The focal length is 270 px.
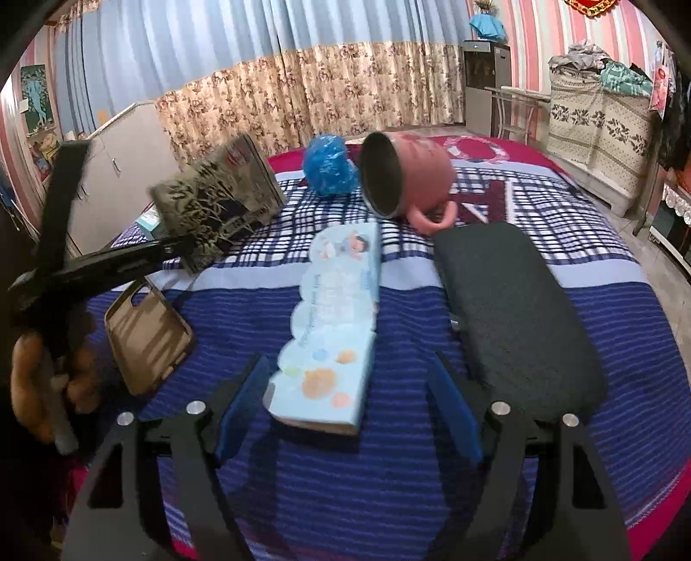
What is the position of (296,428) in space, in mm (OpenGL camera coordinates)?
(-26, -75, -121)

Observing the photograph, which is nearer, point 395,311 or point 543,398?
point 543,398

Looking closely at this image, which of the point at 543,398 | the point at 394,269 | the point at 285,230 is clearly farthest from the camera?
the point at 285,230

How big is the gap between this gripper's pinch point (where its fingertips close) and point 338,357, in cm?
0.7

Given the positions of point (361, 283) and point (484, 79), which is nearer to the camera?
point (361, 283)

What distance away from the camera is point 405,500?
88mm

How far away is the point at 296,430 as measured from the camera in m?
0.120

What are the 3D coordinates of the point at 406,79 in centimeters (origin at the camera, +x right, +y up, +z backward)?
(55.3, 188.7, -188.9)

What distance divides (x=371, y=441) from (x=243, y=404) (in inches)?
2.61

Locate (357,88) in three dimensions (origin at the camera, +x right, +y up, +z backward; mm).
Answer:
(92, 1701, -1874)

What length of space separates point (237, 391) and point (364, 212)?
0.632 ft

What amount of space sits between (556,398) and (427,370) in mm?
74

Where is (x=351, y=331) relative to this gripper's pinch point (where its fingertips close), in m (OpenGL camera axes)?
(0.001, 0.010, -0.019)

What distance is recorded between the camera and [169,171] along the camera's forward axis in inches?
56.77

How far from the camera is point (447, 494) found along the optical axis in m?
0.085

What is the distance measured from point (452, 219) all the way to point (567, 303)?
4.61 inches

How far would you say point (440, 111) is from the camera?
2163mm

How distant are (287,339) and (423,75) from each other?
273.1cm

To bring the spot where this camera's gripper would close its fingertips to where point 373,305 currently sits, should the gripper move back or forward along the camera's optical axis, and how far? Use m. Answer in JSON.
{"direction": "forward", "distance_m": 0.030}

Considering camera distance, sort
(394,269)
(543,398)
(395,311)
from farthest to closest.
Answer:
(394,269)
(395,311)
(543,398)

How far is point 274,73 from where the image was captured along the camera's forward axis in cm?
156.3

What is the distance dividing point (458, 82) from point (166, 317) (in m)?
2.981

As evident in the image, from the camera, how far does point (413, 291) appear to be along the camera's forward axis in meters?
0.172

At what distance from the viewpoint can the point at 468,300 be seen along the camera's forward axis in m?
0.142

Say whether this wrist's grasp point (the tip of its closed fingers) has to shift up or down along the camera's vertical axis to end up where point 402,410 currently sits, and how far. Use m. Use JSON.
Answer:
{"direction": "down", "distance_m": 0.027}

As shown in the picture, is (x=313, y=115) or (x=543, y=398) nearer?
(x=543, y=398)

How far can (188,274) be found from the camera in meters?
0.226
